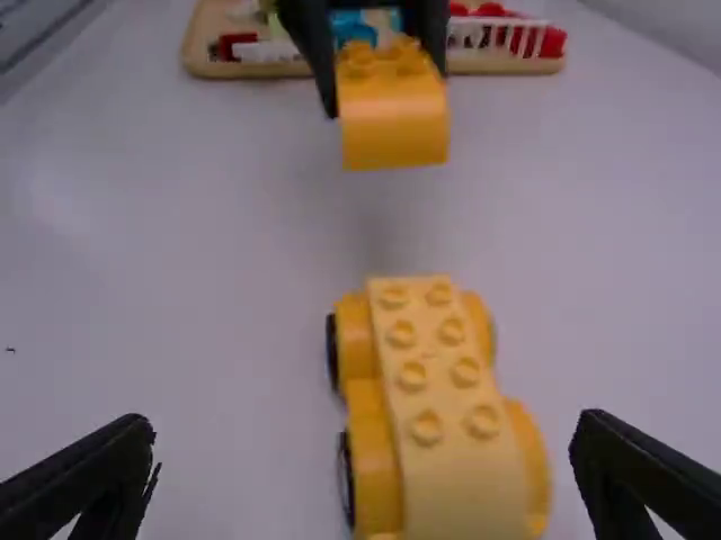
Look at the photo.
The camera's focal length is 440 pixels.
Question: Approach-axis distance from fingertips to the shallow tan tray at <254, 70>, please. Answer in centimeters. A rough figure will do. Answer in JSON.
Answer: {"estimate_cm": 35}

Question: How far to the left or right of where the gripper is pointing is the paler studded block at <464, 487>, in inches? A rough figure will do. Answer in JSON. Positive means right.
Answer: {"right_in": 1}

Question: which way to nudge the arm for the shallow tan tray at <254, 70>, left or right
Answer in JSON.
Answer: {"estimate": "left"}

